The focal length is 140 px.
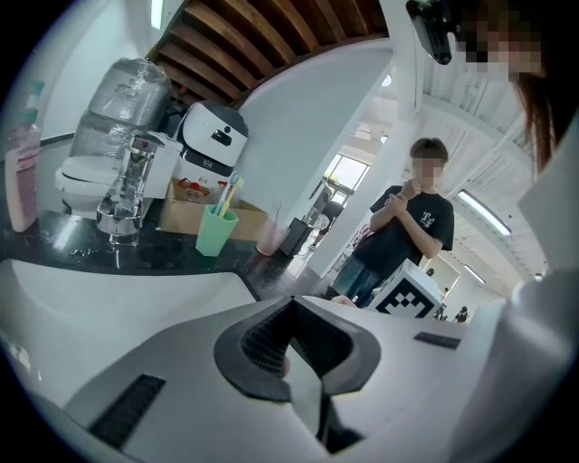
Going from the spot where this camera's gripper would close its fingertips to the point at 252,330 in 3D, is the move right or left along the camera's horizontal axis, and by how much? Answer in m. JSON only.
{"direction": "left", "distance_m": 0.029}

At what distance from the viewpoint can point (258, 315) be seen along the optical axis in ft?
0.25

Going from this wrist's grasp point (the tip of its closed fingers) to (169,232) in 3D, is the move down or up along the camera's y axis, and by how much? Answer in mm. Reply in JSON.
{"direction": "up", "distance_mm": 48}

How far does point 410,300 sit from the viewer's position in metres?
0.12

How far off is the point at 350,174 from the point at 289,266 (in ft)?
16.71

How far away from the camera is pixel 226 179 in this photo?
3.602 ft

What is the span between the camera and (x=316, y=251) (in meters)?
1.61

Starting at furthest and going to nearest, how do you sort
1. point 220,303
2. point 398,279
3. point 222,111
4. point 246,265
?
point 222,111 > point 246,265 > point 220,303 > point 398,279

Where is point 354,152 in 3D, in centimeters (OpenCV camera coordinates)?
(238.8, -295.6, 449.4)

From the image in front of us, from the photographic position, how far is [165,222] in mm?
442

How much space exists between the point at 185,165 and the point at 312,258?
1.55 metres

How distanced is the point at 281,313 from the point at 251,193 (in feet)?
3.54

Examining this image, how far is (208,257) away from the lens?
0.25 meters

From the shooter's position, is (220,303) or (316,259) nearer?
(220,303)

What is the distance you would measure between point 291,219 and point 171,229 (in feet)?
2.19

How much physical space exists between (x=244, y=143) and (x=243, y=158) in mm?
153

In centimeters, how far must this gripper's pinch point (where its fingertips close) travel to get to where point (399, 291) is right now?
12.0

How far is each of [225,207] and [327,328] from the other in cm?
28.3

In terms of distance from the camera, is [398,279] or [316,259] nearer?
[398,279]

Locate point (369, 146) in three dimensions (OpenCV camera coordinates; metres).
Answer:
(2.900, -3.121, 4.170)

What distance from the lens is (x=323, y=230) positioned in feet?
7.40

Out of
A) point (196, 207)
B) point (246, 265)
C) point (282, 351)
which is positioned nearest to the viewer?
point (282, 351)

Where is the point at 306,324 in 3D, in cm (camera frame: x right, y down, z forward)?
(1.1, 6.7, 8.6)

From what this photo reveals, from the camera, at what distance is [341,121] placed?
72.4 cm

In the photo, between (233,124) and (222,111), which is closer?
(222,111)

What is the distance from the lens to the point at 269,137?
3.423 ft

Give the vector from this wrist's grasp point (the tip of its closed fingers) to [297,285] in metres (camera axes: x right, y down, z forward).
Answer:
(0.008, 0.094, 0.238)
